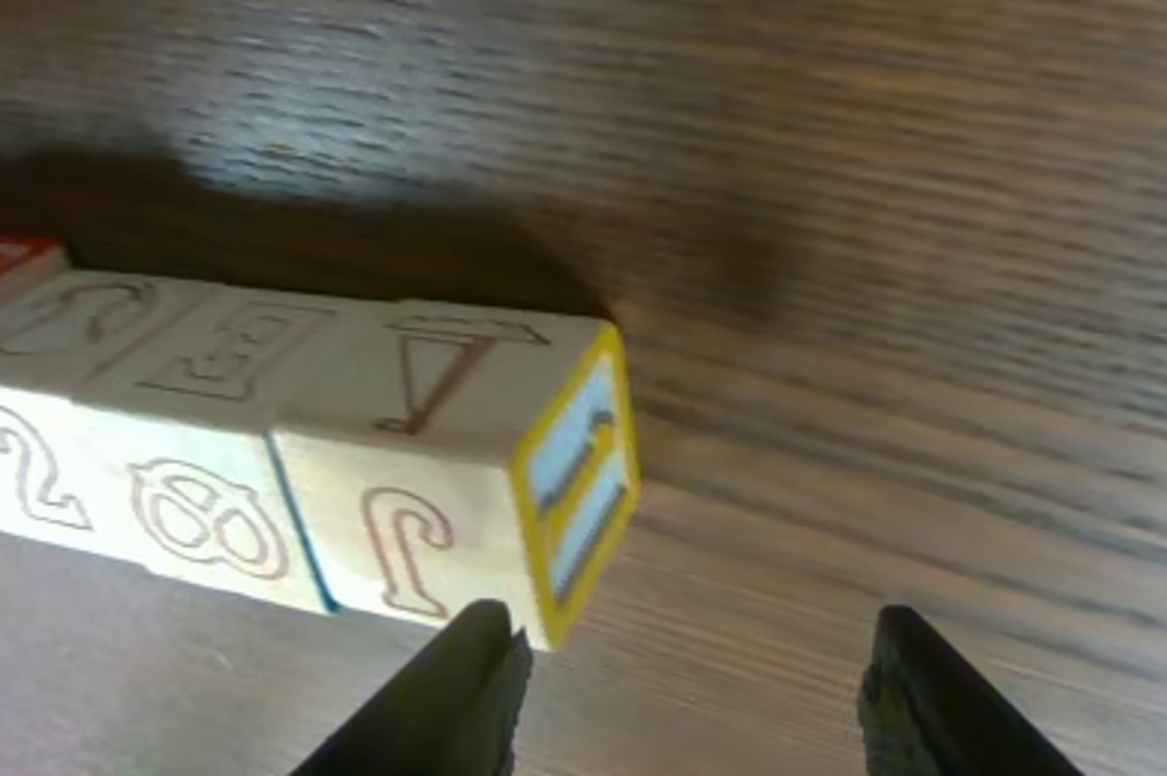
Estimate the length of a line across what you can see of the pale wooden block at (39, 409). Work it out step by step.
Physical size ≈ 3.8 cm
Edges: (4, 527), (80, 273)
Size in pixels = √((80 − 4)² + (527 − 273)²) = 265 px
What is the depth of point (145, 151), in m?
0.136
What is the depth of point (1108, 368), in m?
0.106
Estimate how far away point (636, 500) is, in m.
0.135
